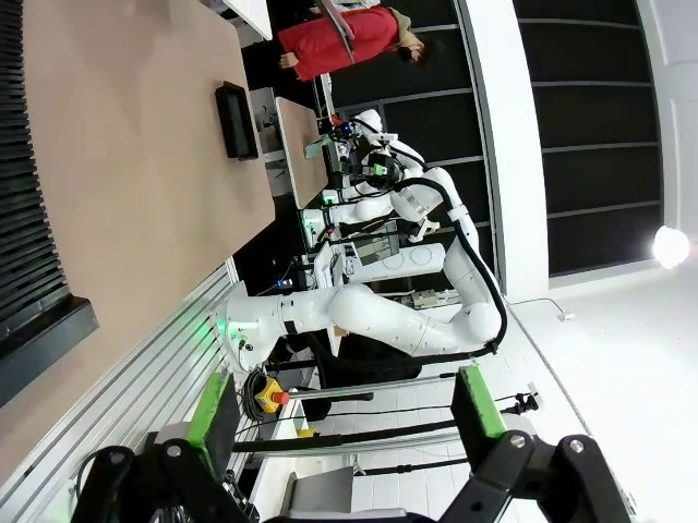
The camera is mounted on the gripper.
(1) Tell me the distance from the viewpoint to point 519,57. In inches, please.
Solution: Its depth is about 153.5 in.
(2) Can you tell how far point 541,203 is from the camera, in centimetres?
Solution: Roughly 448.4 cm.
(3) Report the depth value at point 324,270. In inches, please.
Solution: Somewhere near 88.0 in.
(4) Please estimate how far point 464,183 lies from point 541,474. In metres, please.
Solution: I'd say 4.966 m.
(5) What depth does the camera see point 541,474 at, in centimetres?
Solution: Its depth is about 9.8 cm.
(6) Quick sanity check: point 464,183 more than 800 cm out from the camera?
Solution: no
